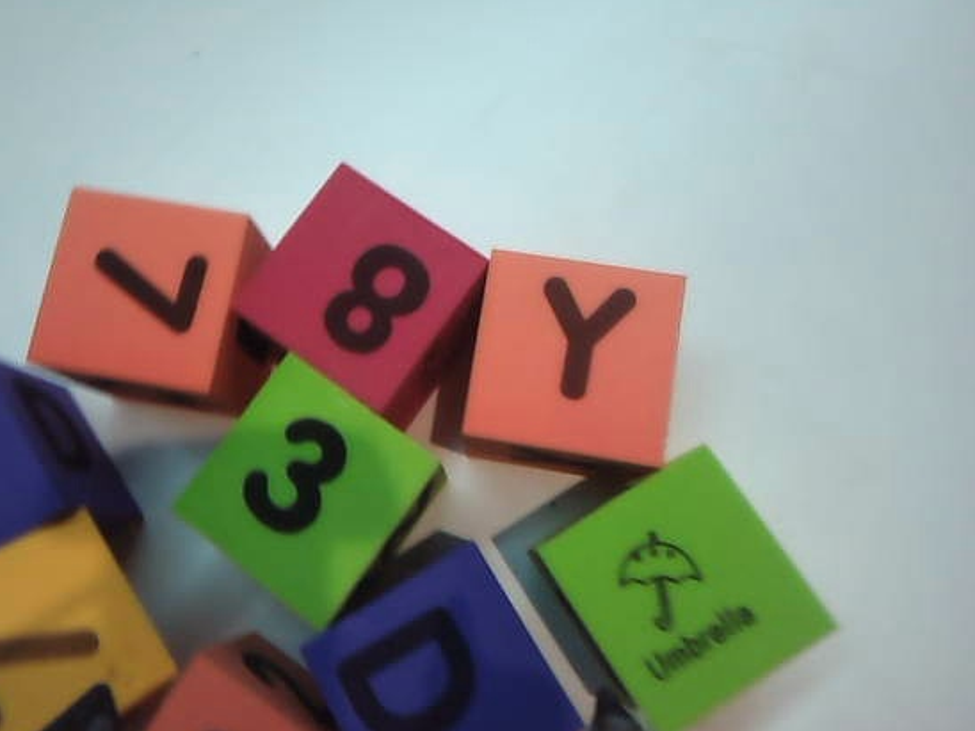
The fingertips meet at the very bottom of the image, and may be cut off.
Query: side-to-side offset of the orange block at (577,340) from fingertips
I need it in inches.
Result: Should be 1.8in to the right.
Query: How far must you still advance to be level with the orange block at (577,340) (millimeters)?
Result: 122mm more.
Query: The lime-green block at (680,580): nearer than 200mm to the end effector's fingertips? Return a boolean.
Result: true
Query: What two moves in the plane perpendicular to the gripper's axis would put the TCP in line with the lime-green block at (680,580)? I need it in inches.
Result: Move 2.7in to the right and 2.1in down.
